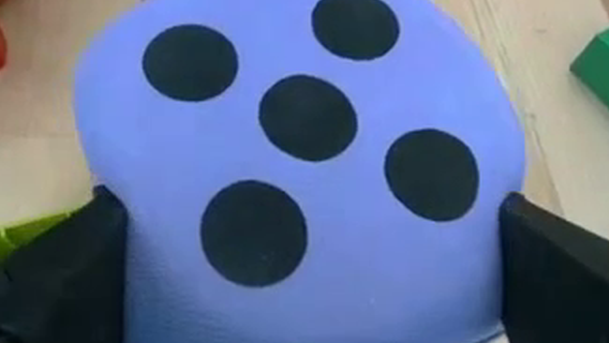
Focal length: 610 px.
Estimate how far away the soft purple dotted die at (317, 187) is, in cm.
10.3
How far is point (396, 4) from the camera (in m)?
0.117
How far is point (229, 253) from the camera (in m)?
0.093
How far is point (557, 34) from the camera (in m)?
0.223
